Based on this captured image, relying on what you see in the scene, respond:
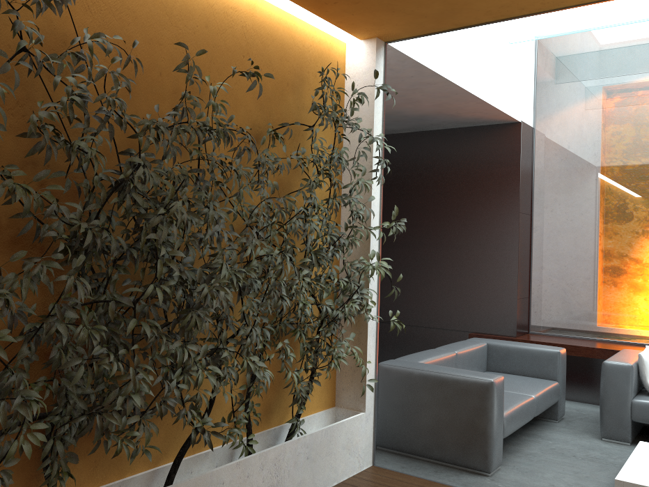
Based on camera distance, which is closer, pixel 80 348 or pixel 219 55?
pixel 80 348

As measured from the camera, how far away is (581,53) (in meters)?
7.01

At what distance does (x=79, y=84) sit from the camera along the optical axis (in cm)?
245

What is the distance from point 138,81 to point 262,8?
3.59 ft

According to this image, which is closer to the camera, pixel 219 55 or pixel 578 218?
pixel 219 55

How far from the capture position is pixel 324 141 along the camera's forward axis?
4228mm

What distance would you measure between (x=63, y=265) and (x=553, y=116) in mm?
6175

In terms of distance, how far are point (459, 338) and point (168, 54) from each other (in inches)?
206

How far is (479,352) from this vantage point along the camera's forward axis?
585 cm

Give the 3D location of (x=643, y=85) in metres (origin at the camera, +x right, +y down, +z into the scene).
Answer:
(3.41, -1.69, 6.64)

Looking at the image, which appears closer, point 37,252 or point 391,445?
point 37,252

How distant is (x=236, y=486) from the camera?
321cm

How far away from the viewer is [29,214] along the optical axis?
2.35 m

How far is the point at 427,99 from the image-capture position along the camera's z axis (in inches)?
237

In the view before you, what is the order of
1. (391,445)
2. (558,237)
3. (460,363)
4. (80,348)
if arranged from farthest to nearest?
(558,237) → (460,363) → (391,445) → (80,348)

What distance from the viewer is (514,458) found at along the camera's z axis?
464 cm

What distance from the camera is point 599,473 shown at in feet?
14.4

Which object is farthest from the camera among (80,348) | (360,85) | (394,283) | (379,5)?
(394,283)

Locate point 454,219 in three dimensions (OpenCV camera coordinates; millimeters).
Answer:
(1535, -281, 7324)

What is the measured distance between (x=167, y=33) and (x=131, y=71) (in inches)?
12.6

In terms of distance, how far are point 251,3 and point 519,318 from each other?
4836 mm

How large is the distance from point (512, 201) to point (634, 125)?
1.49 metres

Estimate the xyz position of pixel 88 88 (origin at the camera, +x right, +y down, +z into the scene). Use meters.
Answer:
(-1.05, -0.69, 2.72)
